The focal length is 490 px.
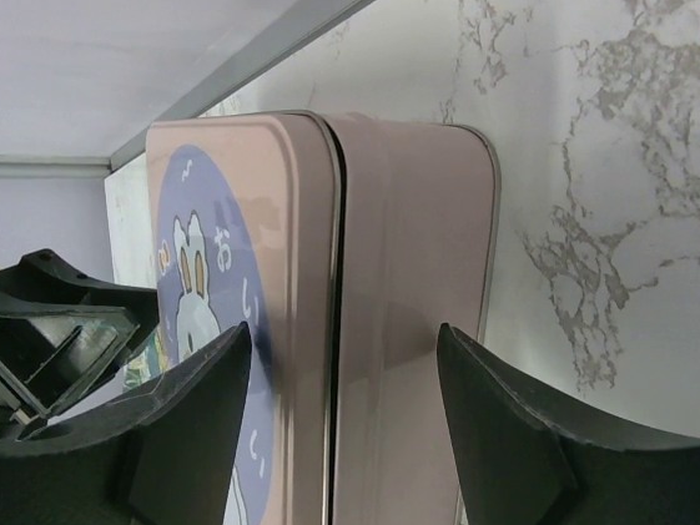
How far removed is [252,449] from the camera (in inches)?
6.48

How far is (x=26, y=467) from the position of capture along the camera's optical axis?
0.05 meters

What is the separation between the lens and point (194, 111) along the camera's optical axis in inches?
16.17

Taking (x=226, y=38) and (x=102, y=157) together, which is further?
(x=102, y=157)

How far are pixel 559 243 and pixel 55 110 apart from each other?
0.51 metres

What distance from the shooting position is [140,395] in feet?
0.30

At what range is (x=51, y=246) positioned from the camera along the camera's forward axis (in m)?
0.74

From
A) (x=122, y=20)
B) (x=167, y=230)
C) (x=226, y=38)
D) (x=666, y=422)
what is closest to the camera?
(x=666, y=422)

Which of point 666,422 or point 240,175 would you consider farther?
point 240,175

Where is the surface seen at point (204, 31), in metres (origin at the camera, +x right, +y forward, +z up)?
(-0.093, 0.310, 0.147)

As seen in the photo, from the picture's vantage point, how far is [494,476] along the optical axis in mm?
92

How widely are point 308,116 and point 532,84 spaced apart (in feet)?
0.22

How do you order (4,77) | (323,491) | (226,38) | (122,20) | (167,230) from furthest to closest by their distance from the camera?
(4,77)
(226,38)
(122,20)
(167,230)
(323,491)

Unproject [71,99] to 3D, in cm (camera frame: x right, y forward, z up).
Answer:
(-25.8, 44.9, 15.2)

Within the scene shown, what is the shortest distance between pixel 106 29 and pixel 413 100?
0.22m

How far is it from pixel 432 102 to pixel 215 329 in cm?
11.9

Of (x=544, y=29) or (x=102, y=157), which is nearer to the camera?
(x=544, y=29)

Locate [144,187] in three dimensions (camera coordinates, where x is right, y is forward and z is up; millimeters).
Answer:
(-224, 530, 82)

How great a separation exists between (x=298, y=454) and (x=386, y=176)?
8.3 centimetres

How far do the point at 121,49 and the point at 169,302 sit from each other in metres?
0.19

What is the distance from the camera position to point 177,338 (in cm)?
25.1

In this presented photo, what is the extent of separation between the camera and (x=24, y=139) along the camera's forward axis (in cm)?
59.7

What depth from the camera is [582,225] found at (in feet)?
0.44
